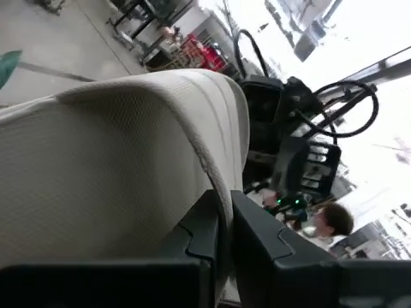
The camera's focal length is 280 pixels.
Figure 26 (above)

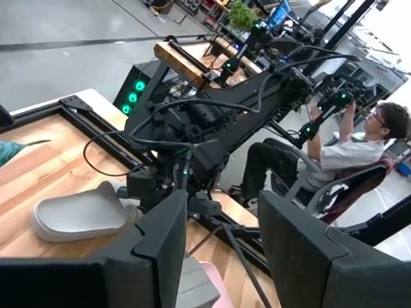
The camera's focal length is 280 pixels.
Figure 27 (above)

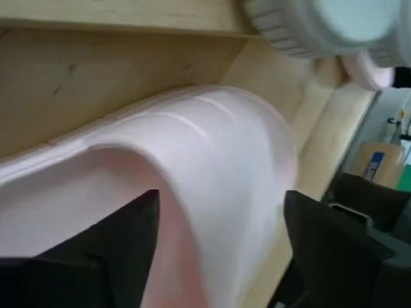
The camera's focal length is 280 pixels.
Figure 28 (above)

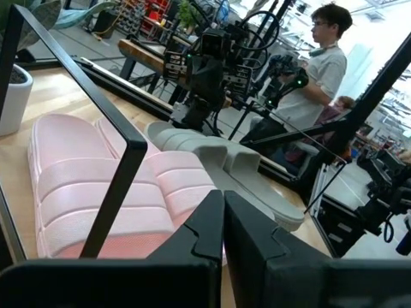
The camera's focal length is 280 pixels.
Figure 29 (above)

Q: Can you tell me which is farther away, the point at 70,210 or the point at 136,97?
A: the point at 136,97
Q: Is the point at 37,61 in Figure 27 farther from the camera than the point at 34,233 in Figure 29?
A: yes
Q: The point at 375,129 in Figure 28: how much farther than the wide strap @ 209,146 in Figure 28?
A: 287.5 centimeters
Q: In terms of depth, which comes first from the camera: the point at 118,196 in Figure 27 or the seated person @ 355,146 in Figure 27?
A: the point at 118,196 in Figure 27
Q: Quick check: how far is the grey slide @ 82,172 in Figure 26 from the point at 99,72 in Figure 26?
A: 419.2 centimeters
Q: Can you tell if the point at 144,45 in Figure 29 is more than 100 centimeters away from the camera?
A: yes
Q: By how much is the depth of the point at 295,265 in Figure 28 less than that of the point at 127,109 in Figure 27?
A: 194.7 centimeters
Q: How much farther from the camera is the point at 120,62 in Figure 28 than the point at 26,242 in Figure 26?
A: 2.9 centimeters
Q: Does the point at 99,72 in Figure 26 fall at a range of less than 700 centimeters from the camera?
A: yes
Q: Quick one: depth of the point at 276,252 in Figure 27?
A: 8.5 centimeters
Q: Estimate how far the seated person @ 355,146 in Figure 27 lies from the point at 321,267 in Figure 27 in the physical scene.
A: 174.5 centimeters
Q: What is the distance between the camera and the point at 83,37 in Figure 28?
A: 11.0 centimeters
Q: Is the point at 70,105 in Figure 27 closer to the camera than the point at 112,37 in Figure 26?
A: yes
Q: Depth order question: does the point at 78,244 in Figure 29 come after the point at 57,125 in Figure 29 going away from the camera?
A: no
